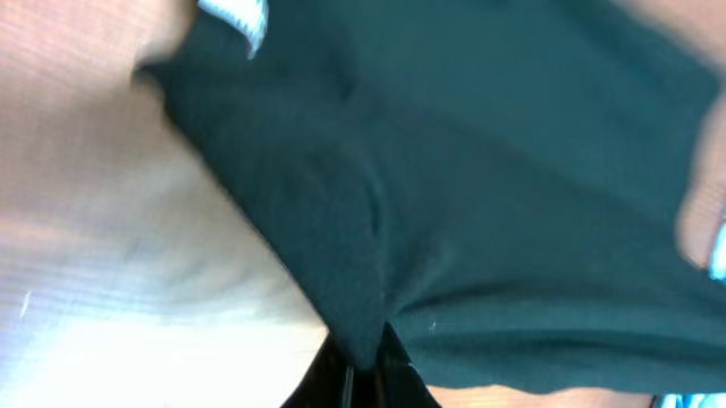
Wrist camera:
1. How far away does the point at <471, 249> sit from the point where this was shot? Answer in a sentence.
Its depth is about 32.4 cm.
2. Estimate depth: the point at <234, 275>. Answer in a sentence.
The point at <234, 275> sits about 24.8 cm away.
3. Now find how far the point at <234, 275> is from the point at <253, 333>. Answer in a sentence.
It's about 4.5 cm.
